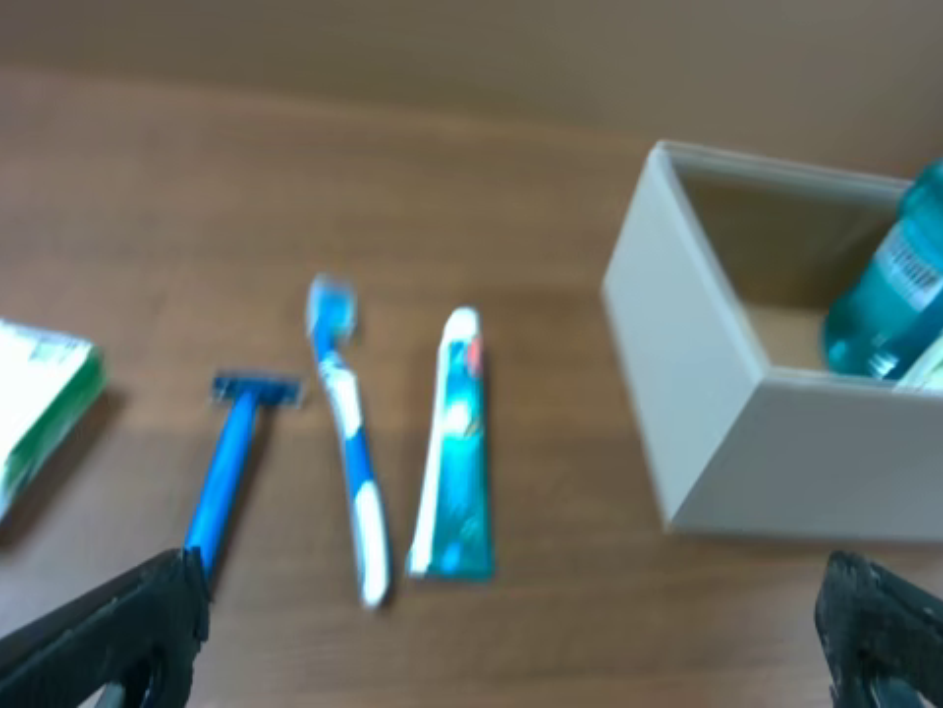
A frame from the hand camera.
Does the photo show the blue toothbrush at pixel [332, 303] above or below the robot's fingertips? Above.
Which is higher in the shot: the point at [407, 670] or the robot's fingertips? The robot's fingertips.
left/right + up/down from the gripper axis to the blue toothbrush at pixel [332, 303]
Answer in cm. 10.1 cm to the left / 5.7 cm down.
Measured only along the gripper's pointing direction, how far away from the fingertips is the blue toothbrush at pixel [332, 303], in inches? ~10.1 in.
